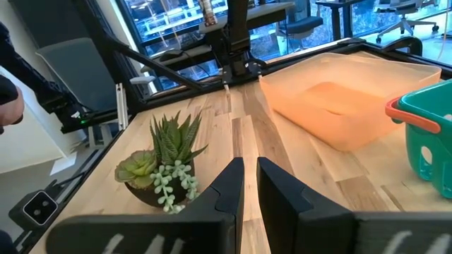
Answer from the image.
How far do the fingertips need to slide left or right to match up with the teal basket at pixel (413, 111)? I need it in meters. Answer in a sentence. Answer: The horizontal offset in the image from the tool tip to the teal basket is 0.161 metres to the right.
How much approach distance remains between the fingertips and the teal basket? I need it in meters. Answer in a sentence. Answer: The remaining forward travel before the fingers are even with the teal basket is 0.108 metres.
